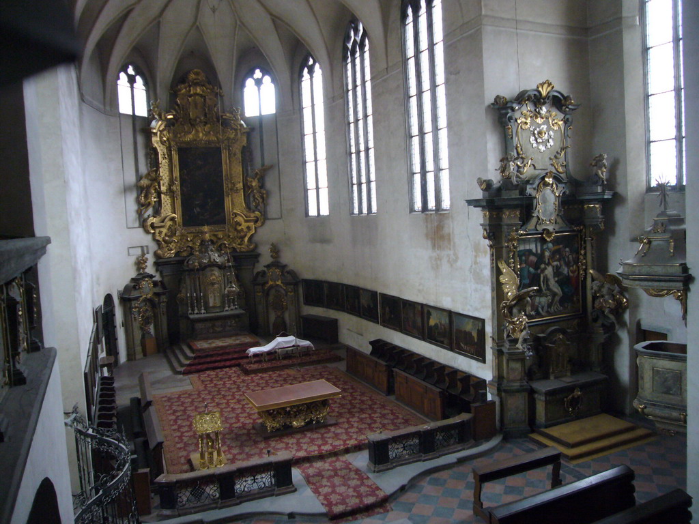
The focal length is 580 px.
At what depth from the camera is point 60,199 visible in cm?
866

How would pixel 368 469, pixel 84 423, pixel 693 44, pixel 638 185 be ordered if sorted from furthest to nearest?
pixel 638 185
pixel 368 469
pixel 84 423
pixel 693 44

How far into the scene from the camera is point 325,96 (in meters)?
18.5

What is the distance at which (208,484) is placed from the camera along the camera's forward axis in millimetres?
9172

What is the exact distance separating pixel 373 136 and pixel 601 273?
692 centimetres

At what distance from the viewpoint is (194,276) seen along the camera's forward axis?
65.2 ft

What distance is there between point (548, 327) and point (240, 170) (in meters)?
12.7

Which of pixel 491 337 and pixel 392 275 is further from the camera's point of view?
pixel 392 275

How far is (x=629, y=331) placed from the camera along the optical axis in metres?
12.3

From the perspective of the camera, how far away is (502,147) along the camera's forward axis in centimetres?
1180

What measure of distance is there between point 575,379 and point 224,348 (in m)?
10.5

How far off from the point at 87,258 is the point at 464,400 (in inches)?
363

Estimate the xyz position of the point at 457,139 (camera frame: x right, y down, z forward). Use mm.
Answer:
(2359, -2671, 12555)

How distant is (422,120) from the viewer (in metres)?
14.0

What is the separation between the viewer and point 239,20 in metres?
19.0

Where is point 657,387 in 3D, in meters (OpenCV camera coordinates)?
(3.31, 1.35, 6.18)

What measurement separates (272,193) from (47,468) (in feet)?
59.1

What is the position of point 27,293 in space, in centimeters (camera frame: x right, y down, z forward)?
(-200, 20, 358)

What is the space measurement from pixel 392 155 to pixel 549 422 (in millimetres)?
7561

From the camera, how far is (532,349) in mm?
12016

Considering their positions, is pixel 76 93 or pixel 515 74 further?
pixel 76 93

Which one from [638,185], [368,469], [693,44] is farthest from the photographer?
[638,185]

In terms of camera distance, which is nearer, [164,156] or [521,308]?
[521,308]
